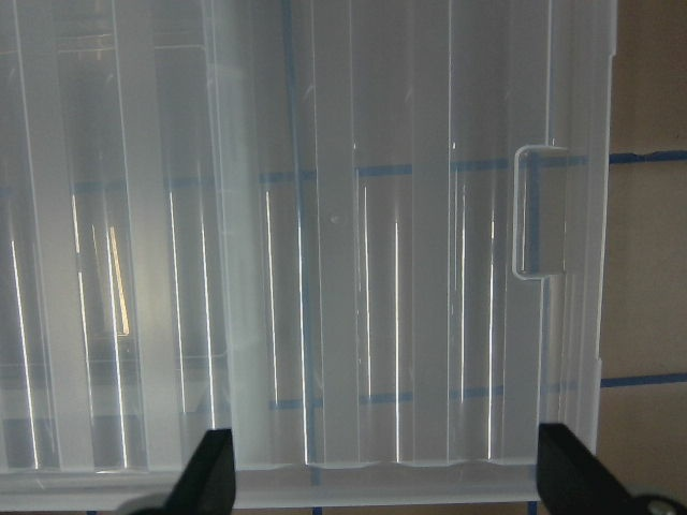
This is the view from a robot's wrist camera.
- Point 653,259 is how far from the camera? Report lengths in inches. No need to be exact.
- around 21 in
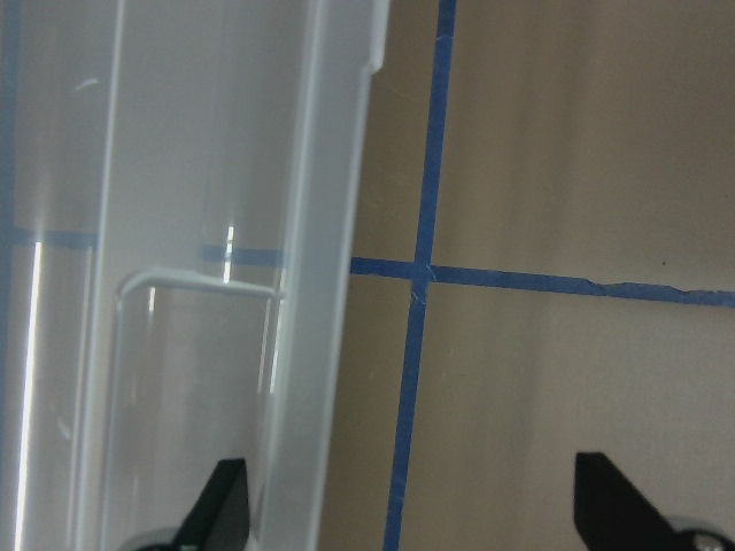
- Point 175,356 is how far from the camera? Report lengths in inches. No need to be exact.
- around 12 in
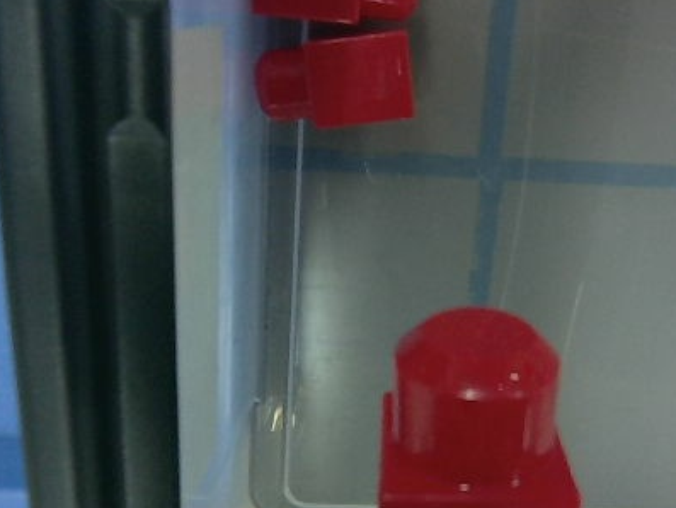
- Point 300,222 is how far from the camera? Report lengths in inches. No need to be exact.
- around 13 in
